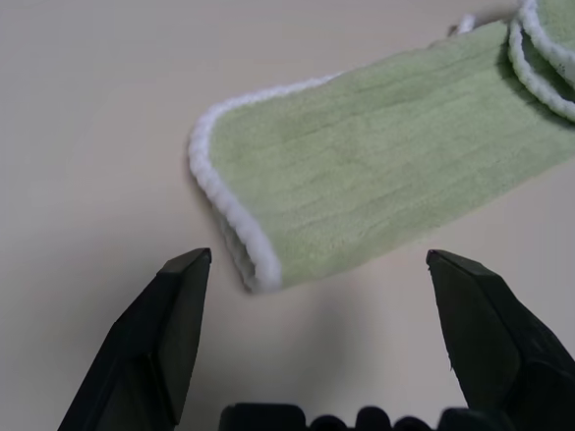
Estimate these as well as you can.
farthest of the point at (323, 162) and the point at (251, 319) = the point at (323, 162)
the point at (263, 219) to the point at (383, 272) straight line = 6.9cm
nearer of the point at (383, 324) and the point at (493, 192) = the point at (383, 324)
d(the point at (337, 273), the point at (323, 162)) = 6.1cm
the point at (263, 219) depth (from camera) = 19.3cm
distance the point at (251, 319) to the point at (493, 192) = 16.6cm
estimated depth of the point at (383, 272) = 20.4cm
